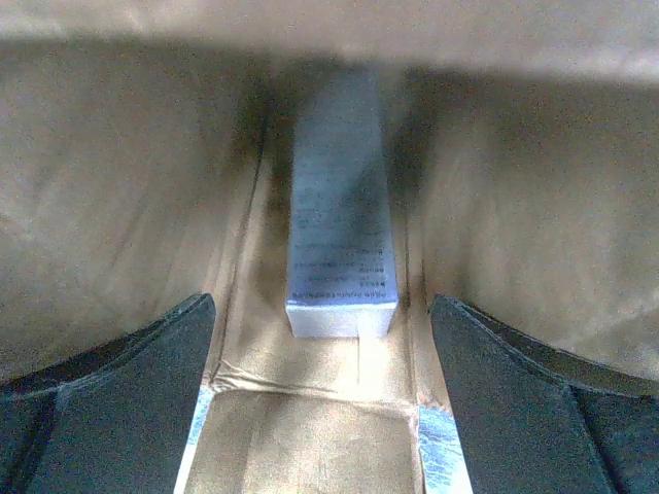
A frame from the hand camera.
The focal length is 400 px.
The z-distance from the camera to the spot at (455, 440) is 6.9 inches.
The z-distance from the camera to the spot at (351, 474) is 6.5 inches.
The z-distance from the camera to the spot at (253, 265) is 8.3 inches.
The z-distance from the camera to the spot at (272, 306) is 7.9 inches.
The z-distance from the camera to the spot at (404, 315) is 7.9 inches.
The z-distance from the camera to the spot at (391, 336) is 7.7 inches.
